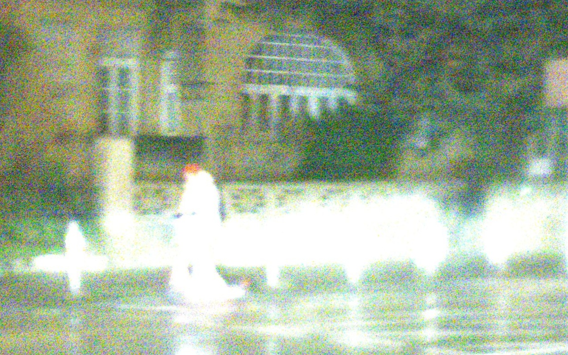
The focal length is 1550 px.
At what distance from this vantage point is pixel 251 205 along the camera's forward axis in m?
25.0

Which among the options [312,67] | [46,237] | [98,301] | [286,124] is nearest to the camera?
[98,301]

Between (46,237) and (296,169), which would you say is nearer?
(46,237)

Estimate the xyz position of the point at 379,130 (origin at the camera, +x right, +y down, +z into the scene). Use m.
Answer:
(1.87, -0.91, 30.24)

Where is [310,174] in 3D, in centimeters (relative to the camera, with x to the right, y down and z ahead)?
(51, -5, 2995)

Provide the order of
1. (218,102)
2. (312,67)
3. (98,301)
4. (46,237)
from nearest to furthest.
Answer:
(98,301)
(46,237)
(218,102)
(312,67)

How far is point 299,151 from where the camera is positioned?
27258 mm

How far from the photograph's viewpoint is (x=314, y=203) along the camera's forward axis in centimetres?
2575

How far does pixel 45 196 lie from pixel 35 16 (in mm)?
6838

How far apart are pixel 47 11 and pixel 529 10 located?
9.01 m

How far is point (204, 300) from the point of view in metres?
19.8

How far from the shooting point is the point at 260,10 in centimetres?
2995

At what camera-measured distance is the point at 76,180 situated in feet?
76.5

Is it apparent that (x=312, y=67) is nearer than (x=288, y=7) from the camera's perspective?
No

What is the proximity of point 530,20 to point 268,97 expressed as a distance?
5.37 meters

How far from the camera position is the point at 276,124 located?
89.8ft

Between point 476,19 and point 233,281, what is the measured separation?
9.49 m

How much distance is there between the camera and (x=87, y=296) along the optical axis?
19.9 metres

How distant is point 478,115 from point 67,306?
10.6 metres

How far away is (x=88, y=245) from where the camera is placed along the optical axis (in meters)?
20.0

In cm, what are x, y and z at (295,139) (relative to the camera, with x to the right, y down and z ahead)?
(20, -67, 2722)

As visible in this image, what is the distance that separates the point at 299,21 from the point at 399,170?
11.6 feet

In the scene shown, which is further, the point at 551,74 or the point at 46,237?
the point at 551,74
